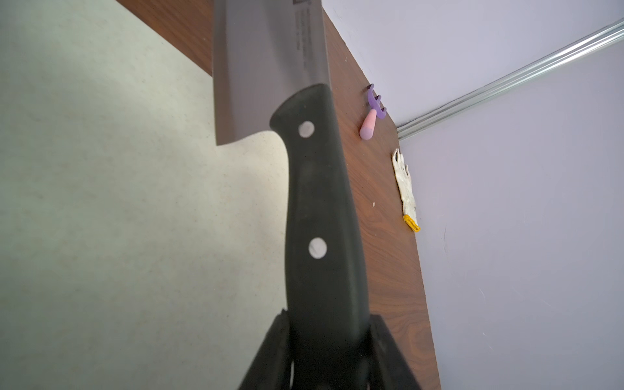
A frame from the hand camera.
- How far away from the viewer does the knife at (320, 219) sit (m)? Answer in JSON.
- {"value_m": 0.076}
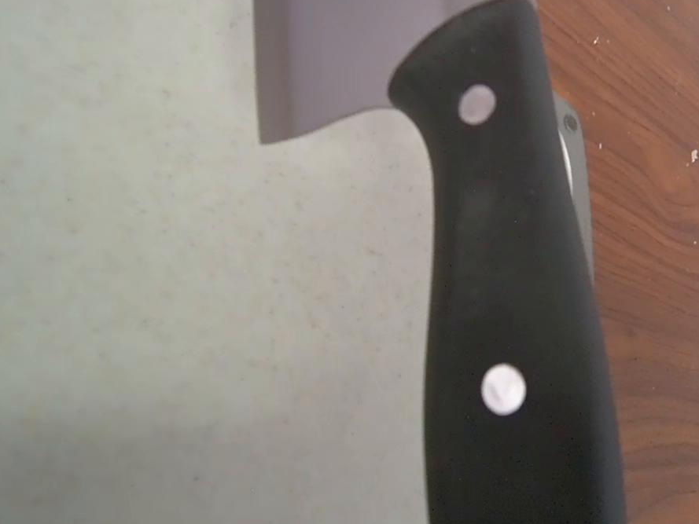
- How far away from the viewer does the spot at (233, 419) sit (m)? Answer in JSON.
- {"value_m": 0.157}
